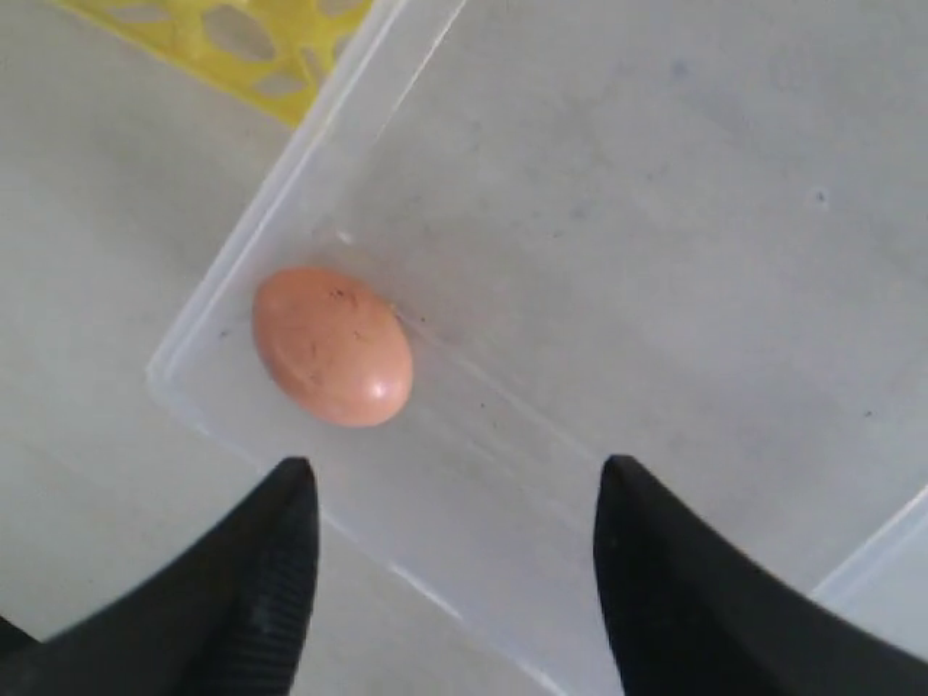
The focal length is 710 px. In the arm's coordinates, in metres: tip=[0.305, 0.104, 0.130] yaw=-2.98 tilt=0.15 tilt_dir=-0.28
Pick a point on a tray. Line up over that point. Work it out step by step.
Tray: at (274, 36)
Spot straight below the gripper: (507, 294)
Error right in the picture ≈ -0.081 m
Error up in the picture ≈ 0.084 m
Picture right, in the arm's axes = (cos(yaw), sin(yaw)) = (cos(-2.98), sin(-2.98)) = (-0.987, -0.161)
Picture up, in the arm's axes = (-sin(yaw), cos(yaw)) = (0.161, -0.987)
Move = error right × picture right + error up × picture up = -0.081 × (-0.987, -0.161) + 0.084 × (0.161, -0.987) = (0.093, -0.070) m
Goal = tip + move = (0.305, 0.104) + (0.093, -0.070) = (0.398, 0.034) m
Length of the move = √(0.093² + (-0.070)²) = 0.116 m
Lined up to begin with (within 0.02 m)? 0.116 ≥ 0.02, so no
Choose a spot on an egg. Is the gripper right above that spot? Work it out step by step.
Egg: at (331, 345)
Spot straight below the gripper: (507, 294)
Error right in the picture ≈ -0.048 m
Error up in the picture ≈ -0.004 m
Picture right, in the arm's axes = (cos(yaw), sin(yaw)) = (cos(-2.98), sin(-2.98)) = (-0.987, -0.161)
Picture up, in the arm's axes = (-sin(yaw), cos(yaw)) = (0.161, -0.987)
Move = error right × picture right + error up × picture up = -0.048 × (-0.987, -0.161) + (-0.004) × (0.161, -0.987) = (0.047, 0.012) m
Goal = tip + move = (0.305, 0.104) + (0.047, 0.012) = (0.352, 0.116) m
Length of the move = √(0.047² + 0.012²) = 0.049 m
Lined up (within 0.02 m)? 0.049 ≥ 0.02, so no
